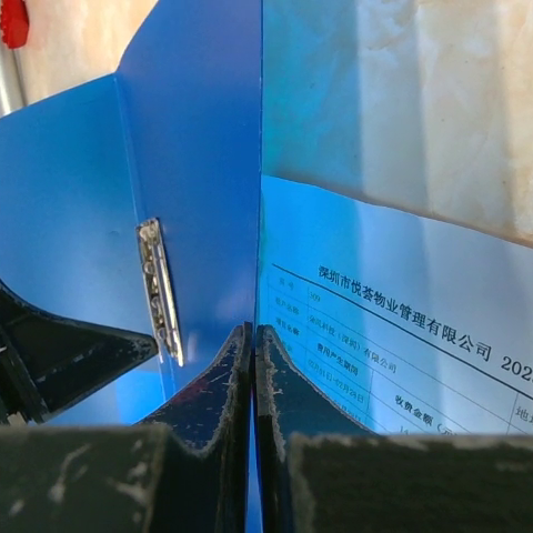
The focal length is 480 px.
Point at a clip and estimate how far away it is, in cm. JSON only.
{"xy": [157, 289], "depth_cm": 32.2}
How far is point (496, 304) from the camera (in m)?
0.131
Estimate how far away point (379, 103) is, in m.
0.152
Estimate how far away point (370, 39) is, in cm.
15.0
